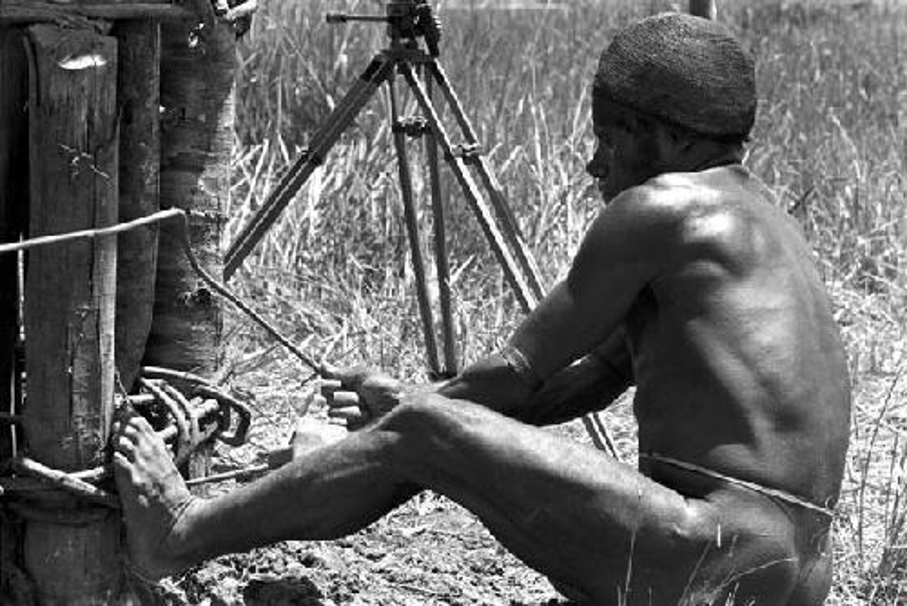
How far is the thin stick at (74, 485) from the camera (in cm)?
344.9
